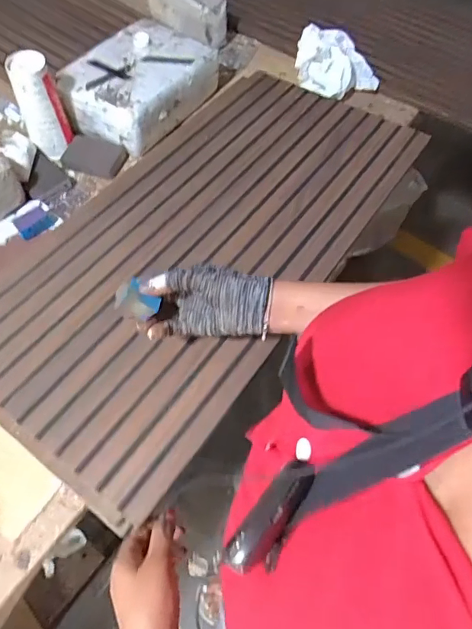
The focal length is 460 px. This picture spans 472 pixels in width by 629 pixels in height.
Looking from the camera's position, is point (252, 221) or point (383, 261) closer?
point (252, 221)

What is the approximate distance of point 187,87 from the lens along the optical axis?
35.64 inches

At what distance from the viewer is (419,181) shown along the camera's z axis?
4.907ft

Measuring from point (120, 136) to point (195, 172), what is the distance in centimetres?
22.2

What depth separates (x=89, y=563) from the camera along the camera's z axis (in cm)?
125.8

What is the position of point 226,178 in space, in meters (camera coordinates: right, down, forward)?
(-0.015, -0.224, 0.747)

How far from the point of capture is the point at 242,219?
71.9cm

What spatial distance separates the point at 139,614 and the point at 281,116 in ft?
2.502

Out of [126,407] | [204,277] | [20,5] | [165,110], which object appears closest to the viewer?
[204,277]

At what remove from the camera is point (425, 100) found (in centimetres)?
106.4

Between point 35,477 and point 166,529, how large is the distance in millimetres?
211

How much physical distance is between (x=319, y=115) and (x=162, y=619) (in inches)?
30.81

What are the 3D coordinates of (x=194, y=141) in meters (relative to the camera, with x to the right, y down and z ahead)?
(-0.074, -0.308, 0.803)

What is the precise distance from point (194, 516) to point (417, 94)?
1.283m

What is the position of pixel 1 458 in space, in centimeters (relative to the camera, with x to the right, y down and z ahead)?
(-28.8, 17.6, 57.3)

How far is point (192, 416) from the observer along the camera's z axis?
0.545m

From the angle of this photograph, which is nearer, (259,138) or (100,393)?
(100,393)

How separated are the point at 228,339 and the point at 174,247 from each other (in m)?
0.201

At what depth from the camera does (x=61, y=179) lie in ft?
2.755

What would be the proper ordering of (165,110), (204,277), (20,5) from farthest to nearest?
(20,5), (165,110), (204,277)

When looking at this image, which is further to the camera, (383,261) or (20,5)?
(383,261)

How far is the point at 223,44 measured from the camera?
1053 mm

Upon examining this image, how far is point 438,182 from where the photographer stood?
1836 mm
